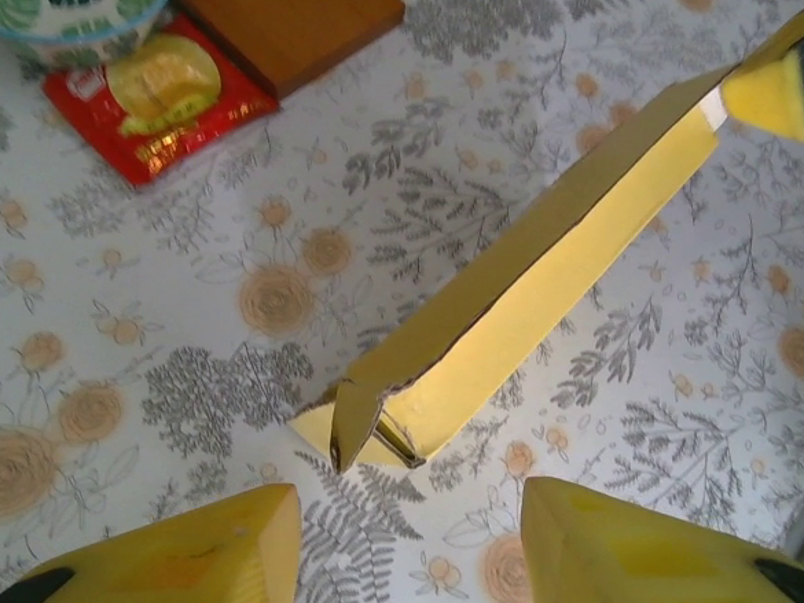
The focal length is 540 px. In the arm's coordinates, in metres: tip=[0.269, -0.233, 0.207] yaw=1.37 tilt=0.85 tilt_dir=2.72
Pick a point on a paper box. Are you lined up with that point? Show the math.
Paper box: pixel (404, 399)
Spot straight below the gripper: (321, 516)
Gap right in the picture ≈ 0.010 m
Gap up in the picture ≈ 0.030 m
Picture right, in the arm's axes = (cos(yaw), sin(yaw)) = (cos(1.37), sin(1.37)) = (0.199, 0.980)
Picture up, in the arm's axes = (-sin(yaw), cos(yaw)) = (-0.980, 0.199)
Move = gap right × picture right + gap up × picture up = 0.010 × (0.199, 0.980) + 0.030 × (-0.980, 0.199) = (-0.027, 0.016) m
New position = tip + move = (0.269, -0.233) + (-0.027, 0.016) = (0.242, -0.217) m
Distance to move = √((-0.027)² + 0.016²) = 0.031 m
Lined up (within 0.02 m)? 0.031 ≥ 0.02, so no
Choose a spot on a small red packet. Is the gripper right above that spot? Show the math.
Small red packet: pixel (151, 107)
Spot straight below the gripper: (321, 516)
Gap right in the picture ≈ -0.107 m
Gap up in the picture ≈ 0.216 m
Picture right, in the arm's axes = (cos(yaw), sin(yaw)) = (cos(1.37), sin(1.37)) = (0.199, 0.980)
Picture up, in the arm's axes = (-sin(yaw), cos(yaw)) = (-0.980, 0.199)
Move = gap right × picture right + gap up × picture up = -0.107 × (0.199, 0.980) + 0.216 × (-0.980, 0.199) = (-0.233, -0.062) m
New position = tip + move = (0.269, -0.233) + (-0.233, -0.062) = (0.036, -0.295) m
Distance to move = √((-0.233)² + (-0.062)²) = 0.241 m
Lined up (within 0.02 m)? 0.241 ≥ 0.02, so no
